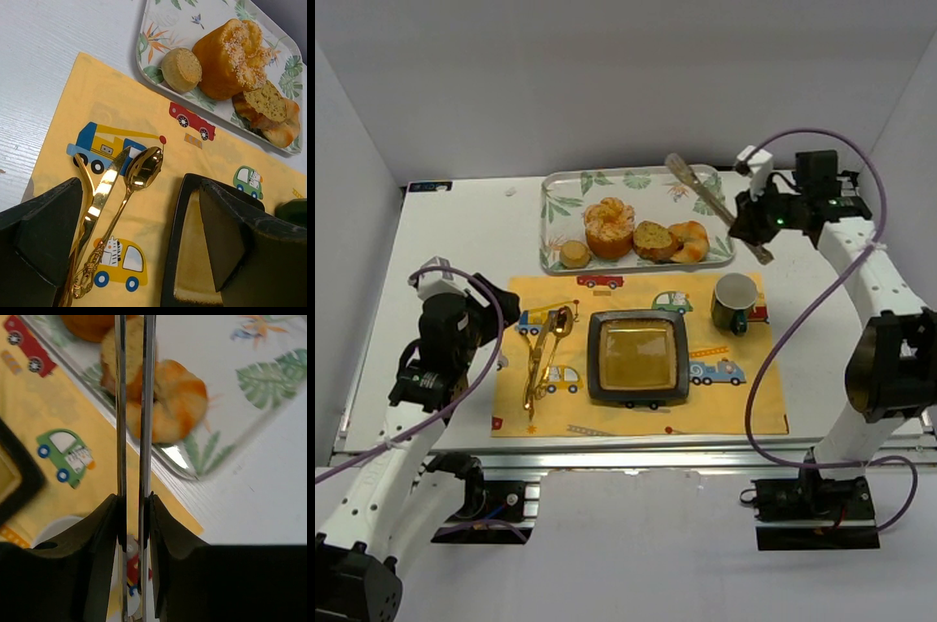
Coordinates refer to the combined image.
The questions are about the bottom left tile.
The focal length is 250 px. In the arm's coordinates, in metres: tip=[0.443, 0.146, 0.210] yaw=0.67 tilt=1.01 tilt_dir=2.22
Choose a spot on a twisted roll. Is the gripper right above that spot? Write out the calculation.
Twisted roll: pixel (176, 405)
Where the gripper would land: (135, 501)
Offset right in the image ~ 0.047 m
Offset up in the image ~ 0.114 m
Image right, in the arm's axes = (cos(yaw), sin(yaw)) = (cos(0.67), sin(0.67)) = (0.784, 0.621)
Image up, in the arm's axes = (-sin(yaw), cos(yaw)) = (-0.621, 0.784)
Move = offset right * image right + offset up * image up = 0.047 * (0.784, 0.621) + 0.114 * (-0.621, 0.784) = (-0.034, 0.119) m
New position = tip + move = (0.443, 0.146) + (-0.034, 0.119) = (0.409, 0.265) m
Distance to move = sqrt((-0.034)**2 + 0.119**2) = 0.124 m
Lined up (within 0.02 m)? 0.124 >= 0.02, so no
